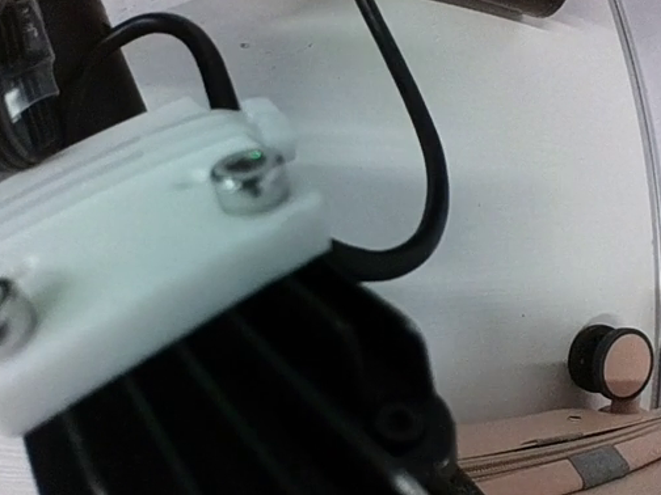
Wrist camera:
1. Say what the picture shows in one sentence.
The picture shows a close-up of black and white robot hardware with a black cable, in front of a pale surface and a pink zippered item that looks like a suitcase.
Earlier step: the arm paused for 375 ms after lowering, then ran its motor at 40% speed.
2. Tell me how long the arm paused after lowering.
The arm paused for 375 ms after lowering.
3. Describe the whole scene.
A white plastic part with shiny metal bolts is fixed to a ribbed black part on the left, with black cables looping around it. Behind it is a plain, pale surface. At the lower right is part of a pink item with a zipper and a round black-and-pink piece that looks like a wheel.
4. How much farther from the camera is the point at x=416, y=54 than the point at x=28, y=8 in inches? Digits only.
9.1
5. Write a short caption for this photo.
Robot gripper near a pink zippered case
